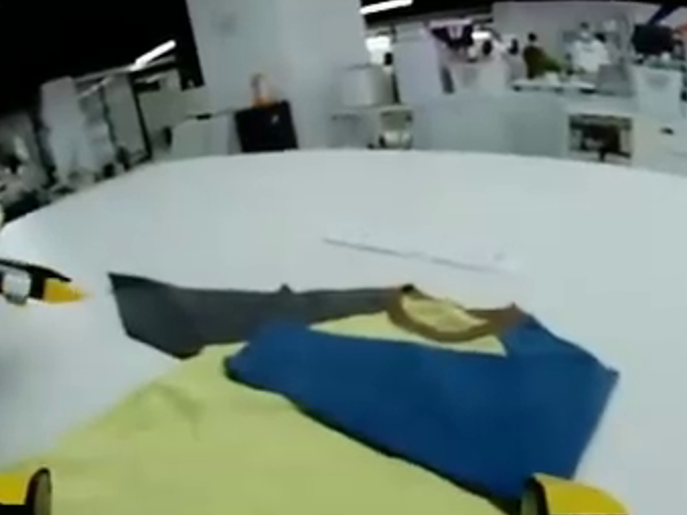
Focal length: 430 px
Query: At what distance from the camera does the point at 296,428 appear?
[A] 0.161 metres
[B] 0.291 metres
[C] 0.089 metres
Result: [B] 0.291 metres
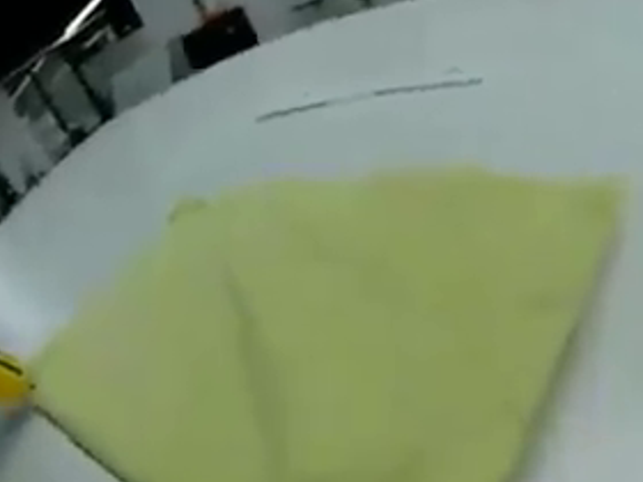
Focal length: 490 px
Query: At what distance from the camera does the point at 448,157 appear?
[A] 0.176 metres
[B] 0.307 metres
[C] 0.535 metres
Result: [B] 0.307 metres
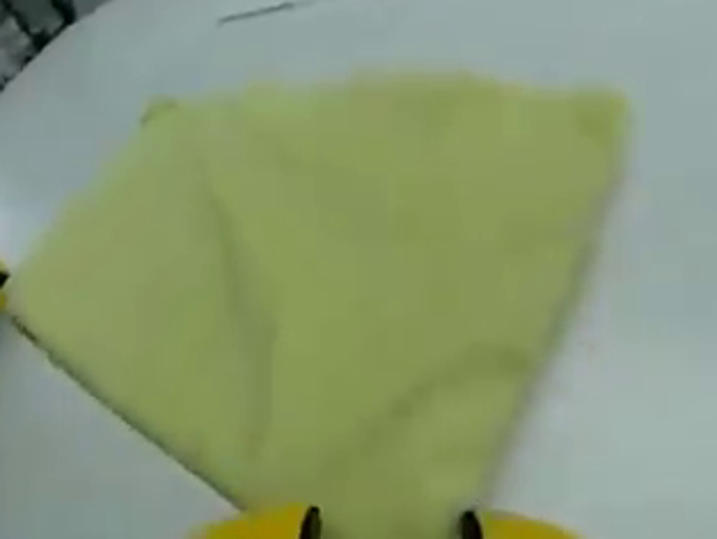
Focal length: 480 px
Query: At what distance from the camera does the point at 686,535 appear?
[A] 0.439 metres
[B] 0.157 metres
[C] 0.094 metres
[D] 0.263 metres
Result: [C] 0.094 metres
